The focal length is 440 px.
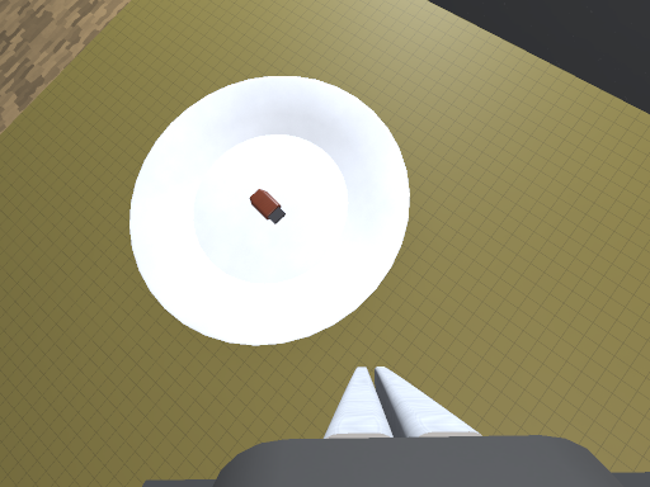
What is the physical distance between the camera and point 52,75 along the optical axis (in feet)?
5.441

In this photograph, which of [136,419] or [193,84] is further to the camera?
[193,84]

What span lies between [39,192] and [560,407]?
1.720ft

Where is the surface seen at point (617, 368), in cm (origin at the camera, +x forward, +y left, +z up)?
(34.3, -22.7, -9.7)

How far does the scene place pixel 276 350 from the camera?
0.383 metres

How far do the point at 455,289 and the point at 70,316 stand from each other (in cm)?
35.4

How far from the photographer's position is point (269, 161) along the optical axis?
0.429 m

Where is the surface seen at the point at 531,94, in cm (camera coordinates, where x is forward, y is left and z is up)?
(41.5, -19.4, 14.0)

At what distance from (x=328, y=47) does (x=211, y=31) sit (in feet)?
0.441

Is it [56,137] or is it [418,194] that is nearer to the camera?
[418,194]

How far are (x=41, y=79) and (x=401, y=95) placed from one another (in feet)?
5.711

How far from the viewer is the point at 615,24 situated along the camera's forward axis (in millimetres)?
607

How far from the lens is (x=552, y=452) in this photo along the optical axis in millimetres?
73

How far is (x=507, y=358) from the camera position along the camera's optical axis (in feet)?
1.168

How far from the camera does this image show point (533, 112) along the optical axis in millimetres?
410

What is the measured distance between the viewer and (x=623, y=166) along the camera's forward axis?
38.5 cm

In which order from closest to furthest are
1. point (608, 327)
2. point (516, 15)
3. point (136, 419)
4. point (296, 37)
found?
point (608, 327) → point (136, 419) → point (296, 37) → point (516, 15)
